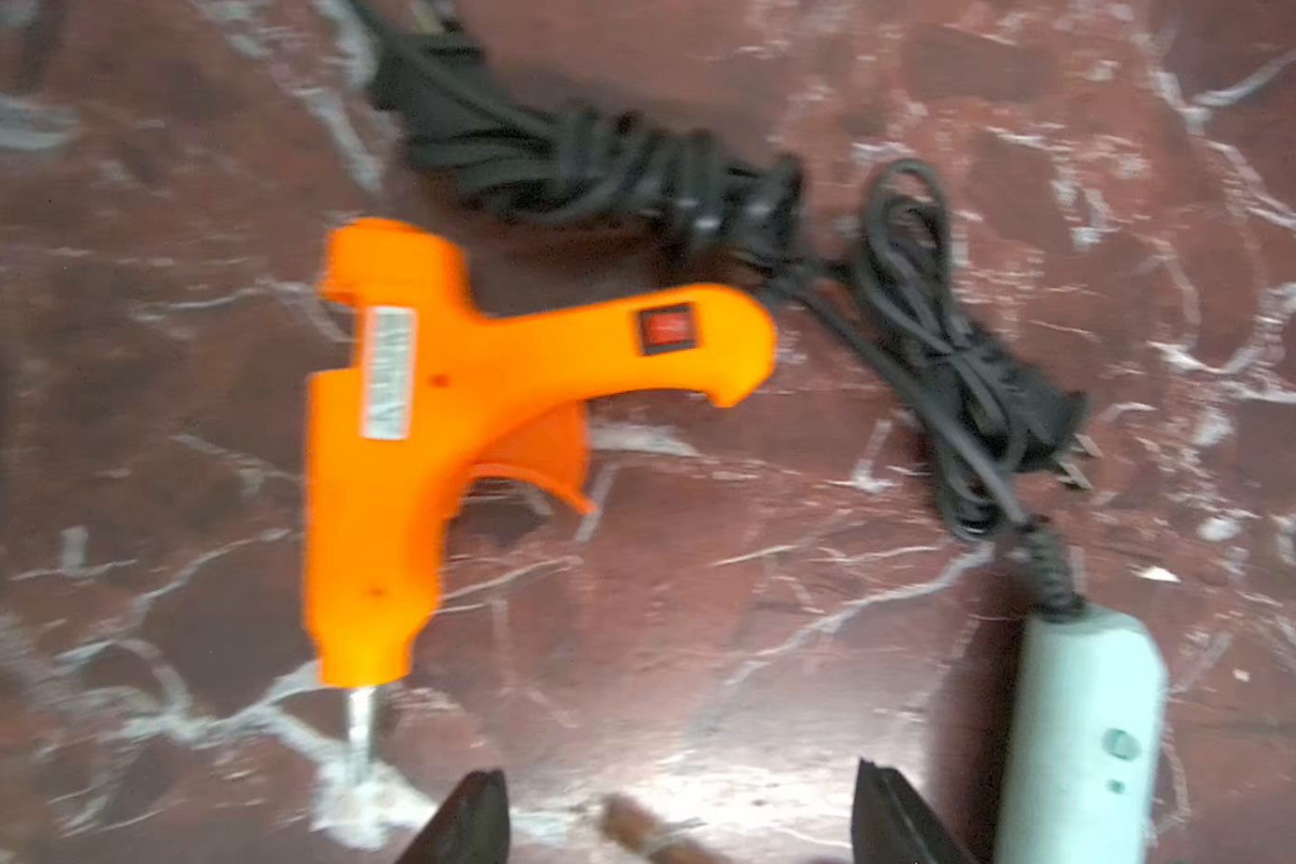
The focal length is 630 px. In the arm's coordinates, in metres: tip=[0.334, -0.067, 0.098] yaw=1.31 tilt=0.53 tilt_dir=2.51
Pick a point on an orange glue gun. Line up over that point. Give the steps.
Orange glue gun: at (452, 403)
Going straight down, the gripper lands at: (619, 636)
Offset right in the image ≈ -0.041 m
Offset up in the image ≈ 0.060 m
Image right, in the arm's axes = (cos(yaw), sin(yaw)) = (cos(1.31), sin(1.31)) = (0.258, 0.966)
Image up, in the arm's axes = (-sin(yaw), cos(yaw)) = (-0.966, 0.258)
Move = offset right * image right + offset up * image up = -0.041 * (0.258, 0.966) + 0.060 * (-0.966, 0.258) = (-0.069, -0.024) m
Target = tip + move = (0.334, -0.067) + (-0.069, -0.024) = (0.265, -0.091) m
Length of the move = sqrt((-0.069)^2 + (-0.024)^2) = 0.073 m
Lined up before the move (within 0.02 m)? 0.073 >= 0.02, so no
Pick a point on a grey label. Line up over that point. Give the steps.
Grey label: at (390, 321)
Going straight down, the gripper lands at: (619, 636)
Offset right in the image ≈ -0.055 m
Offset up in the image ≈ 0.077 m
Image right, in the arm's axes = (cos(yaw), sin(yaw)) = (cos(1.31), sin(1.31)) = (0.258, 0.966)
Image up, in the arm's axes = (-sin(yaw), cos(yaw)) = (-0.966, 0.258)
Move = offset right * image right + offset up * image up = -0.055 * (0.258, 0.966) + 0.077 * (-0.966, 0.258) = (-0.089, -0.033) m
Target = tip + move = (0.334, -0.067) + (-0.089, -0.033) = (0.245, -0.100) m
Length of the move = sqrt((-0.089)^2 + (-0.033)^2) = 0.095 m
Lined up before the move (within 0.02 m)? 0.095 >= 0.02, so no
